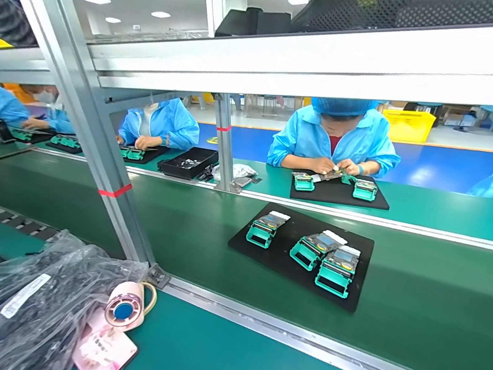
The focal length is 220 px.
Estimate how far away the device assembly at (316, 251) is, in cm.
59.6
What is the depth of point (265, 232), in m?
0.646
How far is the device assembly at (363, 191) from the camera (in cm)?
82.4
